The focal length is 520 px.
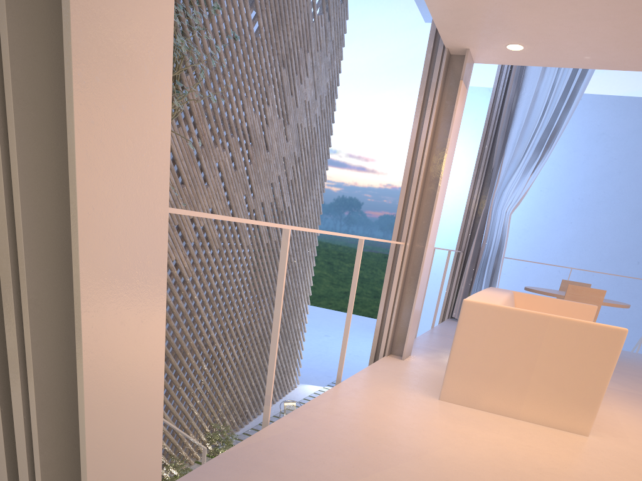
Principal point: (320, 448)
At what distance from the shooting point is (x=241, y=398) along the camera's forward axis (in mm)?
4836

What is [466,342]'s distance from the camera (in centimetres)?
172

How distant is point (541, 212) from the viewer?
8845 millimetres

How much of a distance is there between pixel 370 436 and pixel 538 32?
145cm

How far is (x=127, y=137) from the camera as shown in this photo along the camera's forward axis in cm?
56

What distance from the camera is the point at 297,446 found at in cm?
125

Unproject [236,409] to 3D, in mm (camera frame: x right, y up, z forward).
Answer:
(-820, 371, 4981)

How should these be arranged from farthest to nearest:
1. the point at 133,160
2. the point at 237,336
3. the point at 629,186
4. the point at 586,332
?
the point at 629,186
the point at 237,336
the point at 586,332
the point at 133,160

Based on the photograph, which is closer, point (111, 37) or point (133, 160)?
point (111, 37)

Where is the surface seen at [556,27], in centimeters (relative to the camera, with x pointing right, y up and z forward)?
(73, 131, 161)

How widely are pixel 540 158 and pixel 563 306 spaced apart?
5.46ft

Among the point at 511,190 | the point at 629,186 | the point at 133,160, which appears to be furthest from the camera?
the point at 629,186

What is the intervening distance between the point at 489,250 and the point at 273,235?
1.95 m

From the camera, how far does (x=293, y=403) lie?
4873mm

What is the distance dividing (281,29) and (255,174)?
102 cm

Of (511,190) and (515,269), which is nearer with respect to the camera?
(511,190)

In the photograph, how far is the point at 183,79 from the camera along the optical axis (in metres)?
2.86

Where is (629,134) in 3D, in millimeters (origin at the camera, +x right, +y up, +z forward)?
(4836, 4904, 8080)

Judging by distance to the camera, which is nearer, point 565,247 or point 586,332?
point 586,332

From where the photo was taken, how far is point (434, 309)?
10.0 metres

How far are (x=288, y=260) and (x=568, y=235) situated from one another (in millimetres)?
6077

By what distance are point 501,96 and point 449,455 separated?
3.26 meters

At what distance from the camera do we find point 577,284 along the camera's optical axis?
358 cm
